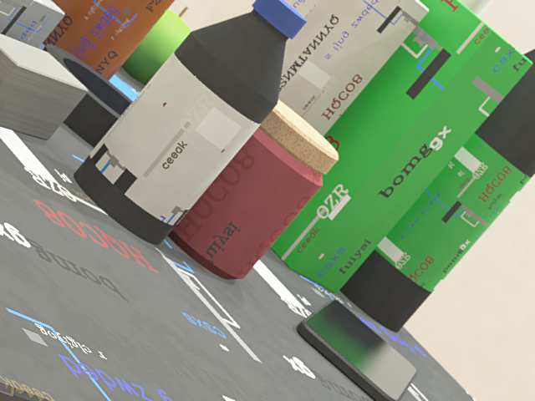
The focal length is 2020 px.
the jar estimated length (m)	0.107
